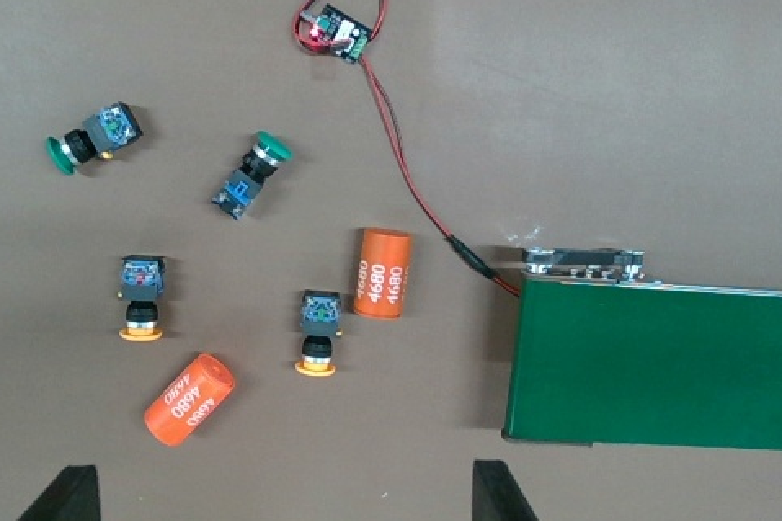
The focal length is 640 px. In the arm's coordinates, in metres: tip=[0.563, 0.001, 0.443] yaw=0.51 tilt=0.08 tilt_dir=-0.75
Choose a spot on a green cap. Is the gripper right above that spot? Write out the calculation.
Green cap: at (276, 149)
Where the gripper would land: (307, 224)
Error right in the image ≈ -0.025 m
Error up in the image ≈ 0.072 m
Image right, in the arm's axes = (cos(yaw), sin(yaw)) = (cos(0.51), sin(0.51)) = (0.873, 0.488)
Image up, in the arm's axes = (-sin(yaw), cos(yaw)) = (-0.488, 0.873)
Move = error right × image right + error up × image up = -0.025 × (0.873, 0.488) + 0.072 × (-0.488, 0.873) = (-0.057, 0.051) m
Goal = tip + move = (0.563, 0.001) + (-0.057, 0.051) = (0.506, 0.052) m
Distance to move = √((-0.057)² + 0.051²) = 0.076 m
Lined up (within 0.02 m)? 0.076 ≥ 0.02, so no
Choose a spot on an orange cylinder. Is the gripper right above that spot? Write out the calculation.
Orange cylinder: at (203, 384)
Where the gripper would land: (307, 224)
Error right in the image ≈ -0.100 m
Error up in the image ≈ -0.142 m
Image right, in the arm's axes = (cos(yaw), sin(yaw)) = (cos(0.51), sin(0.51)) = (0.873, 0.488)
Image up, in the arm's axes = (-sin(yaw), cos(yaw)) = (-0.488, 0.873)
Move = error right × image right + error up × image up = -0.100 × (0.873, 0.488) + (-0.142) × (-0.488, 0.873) = (-0.018, -0.173) m
Goal = tip + move = (0.563, 0.001) + (-0.018, -0.173) = (0.545, -0.172) m
Distance to move = √((-0.018)² + (-0.173)²) = 0.174 m
Lined up (within 0.02 m)? 0.174 ≥ 0.02, so no
